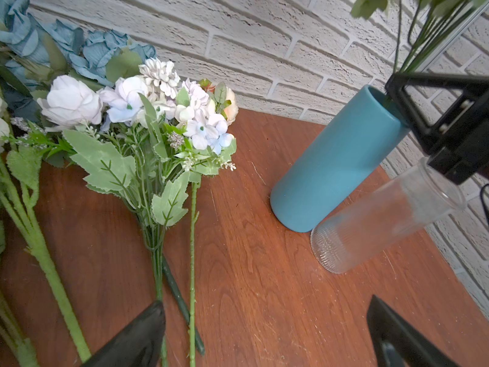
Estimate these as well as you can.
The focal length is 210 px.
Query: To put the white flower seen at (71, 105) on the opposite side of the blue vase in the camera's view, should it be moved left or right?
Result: right
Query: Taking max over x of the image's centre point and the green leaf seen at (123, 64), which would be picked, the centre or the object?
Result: the centre
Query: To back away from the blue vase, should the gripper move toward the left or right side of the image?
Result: left
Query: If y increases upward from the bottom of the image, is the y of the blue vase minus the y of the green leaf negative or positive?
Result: negative
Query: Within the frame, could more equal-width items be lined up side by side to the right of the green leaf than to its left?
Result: yes
